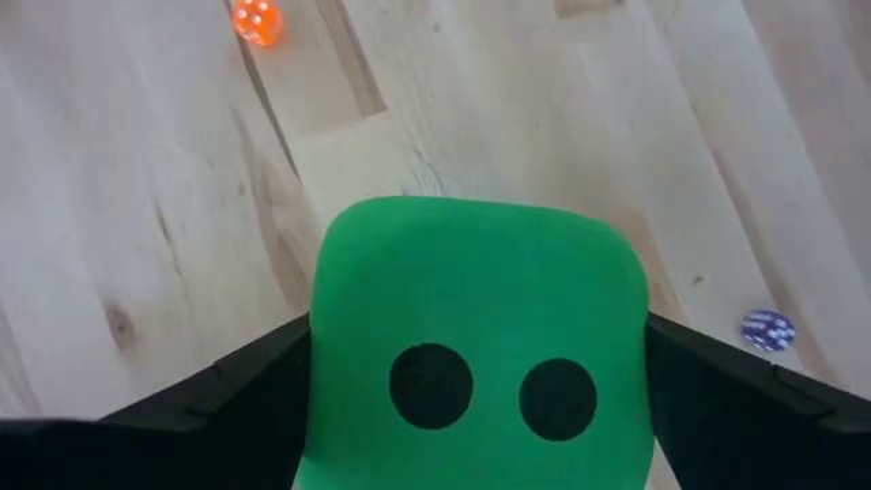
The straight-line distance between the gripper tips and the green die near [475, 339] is 2.0 cm.
